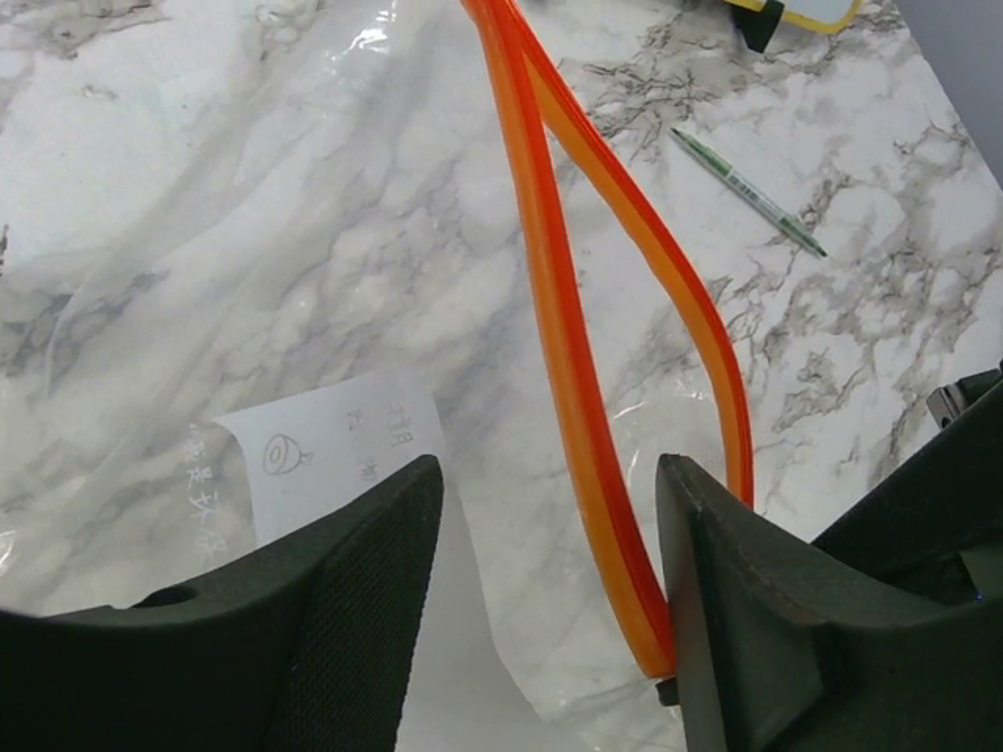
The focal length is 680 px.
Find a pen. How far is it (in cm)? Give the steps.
Position in the image: (701, 152)
Endpoints: (671, 127), (825, 256)
Apparent size = √((825 − 671)² + (256 − 127)²) = 201 px
Actual size ≈ 13.7 cm
Depth = focal length × actual size / apparent size = 680 × 13.7 / 201 = 46.3 cm
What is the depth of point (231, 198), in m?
0.310
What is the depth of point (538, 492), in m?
0.356
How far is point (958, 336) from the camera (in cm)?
51.8
